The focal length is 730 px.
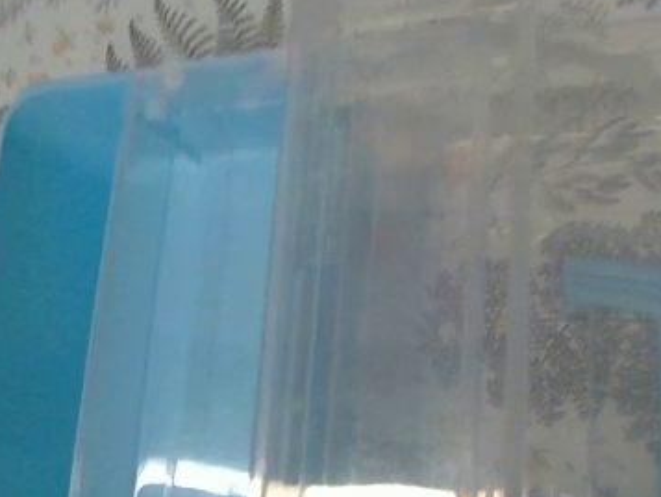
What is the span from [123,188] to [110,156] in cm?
1.9

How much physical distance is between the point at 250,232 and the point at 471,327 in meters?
0.12

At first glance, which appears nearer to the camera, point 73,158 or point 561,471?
point 561,471

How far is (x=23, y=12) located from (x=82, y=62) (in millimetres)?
67

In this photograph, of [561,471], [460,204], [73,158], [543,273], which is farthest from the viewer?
[73,158]

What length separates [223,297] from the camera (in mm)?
347

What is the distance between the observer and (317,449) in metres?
0.31

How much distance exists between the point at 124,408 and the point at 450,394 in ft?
0.53

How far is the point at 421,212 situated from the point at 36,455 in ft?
0.68

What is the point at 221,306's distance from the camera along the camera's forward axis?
0.35 metres

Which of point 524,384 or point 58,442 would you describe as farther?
point 58,442

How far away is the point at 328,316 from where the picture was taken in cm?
32.1

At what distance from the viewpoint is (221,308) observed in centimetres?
34.6

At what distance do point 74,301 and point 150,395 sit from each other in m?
0.06

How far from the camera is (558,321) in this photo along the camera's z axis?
10.99 inches

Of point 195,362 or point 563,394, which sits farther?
point 195,362

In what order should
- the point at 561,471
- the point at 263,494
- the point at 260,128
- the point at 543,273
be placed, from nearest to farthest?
the point at 263,494
the point at 561,471
the point at 543,273
the point at 260,128

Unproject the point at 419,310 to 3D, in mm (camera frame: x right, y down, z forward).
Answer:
(38, 27, 305)

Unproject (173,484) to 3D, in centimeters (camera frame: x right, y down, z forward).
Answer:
(-7.2, 10.8, 33.1)

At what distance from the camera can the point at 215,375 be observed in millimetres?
337

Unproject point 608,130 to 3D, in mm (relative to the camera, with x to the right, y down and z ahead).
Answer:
(114, -48, 292)

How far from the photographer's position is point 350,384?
0.31 metres

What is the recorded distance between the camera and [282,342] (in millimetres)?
248
